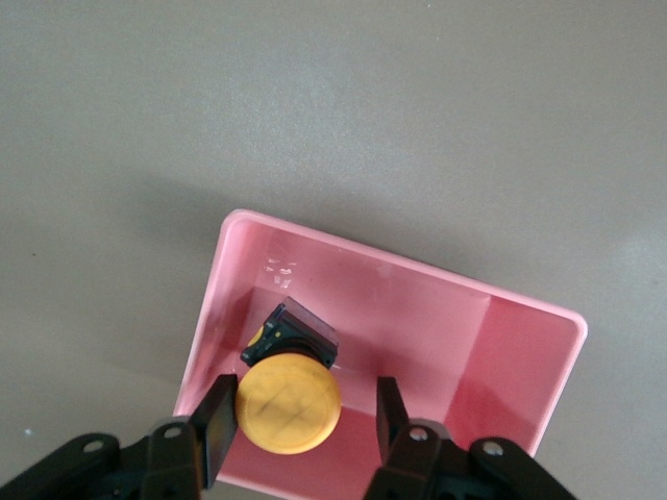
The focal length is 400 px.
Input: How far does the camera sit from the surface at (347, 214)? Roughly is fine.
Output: 9 in
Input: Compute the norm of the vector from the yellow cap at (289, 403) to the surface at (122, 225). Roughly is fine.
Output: 5 in
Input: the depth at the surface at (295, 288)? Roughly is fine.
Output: 9 in
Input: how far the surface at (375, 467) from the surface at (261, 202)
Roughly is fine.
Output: 6 in
